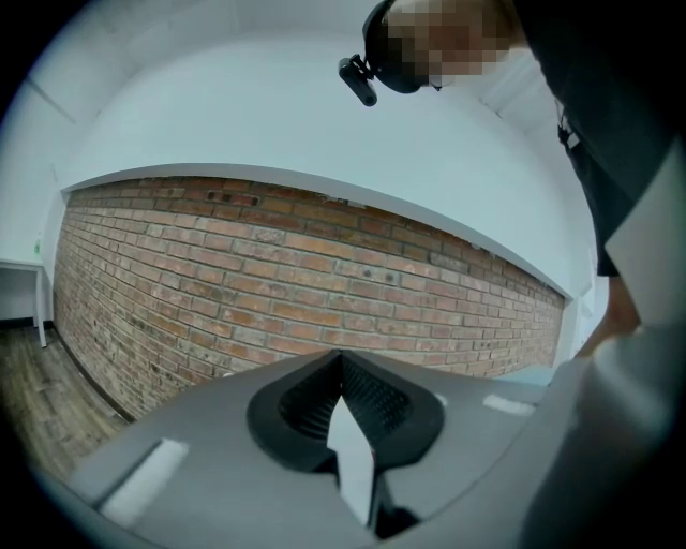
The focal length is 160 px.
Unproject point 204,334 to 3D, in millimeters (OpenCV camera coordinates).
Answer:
(-482, 212, 447)

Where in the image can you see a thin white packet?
(353, 456)

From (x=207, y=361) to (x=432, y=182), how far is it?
1.00 meters

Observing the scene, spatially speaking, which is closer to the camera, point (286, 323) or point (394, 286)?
point (286, 323)

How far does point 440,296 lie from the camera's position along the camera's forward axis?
0.59m

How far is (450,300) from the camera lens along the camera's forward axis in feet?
1.97

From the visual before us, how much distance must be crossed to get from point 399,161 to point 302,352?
699 millimetres

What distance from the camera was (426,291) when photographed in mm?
582

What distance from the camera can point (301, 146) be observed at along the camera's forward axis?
39.4 cm

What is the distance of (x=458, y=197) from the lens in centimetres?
47.1

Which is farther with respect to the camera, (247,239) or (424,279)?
(424,279)

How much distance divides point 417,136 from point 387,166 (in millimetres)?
237

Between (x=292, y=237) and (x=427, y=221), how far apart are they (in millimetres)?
476

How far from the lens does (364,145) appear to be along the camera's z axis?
16.73 inches

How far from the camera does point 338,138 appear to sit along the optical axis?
41.3 centimetres

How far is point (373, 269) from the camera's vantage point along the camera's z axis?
1.817ft

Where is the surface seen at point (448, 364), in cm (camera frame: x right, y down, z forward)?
(47.4, 40.1, 58.5)
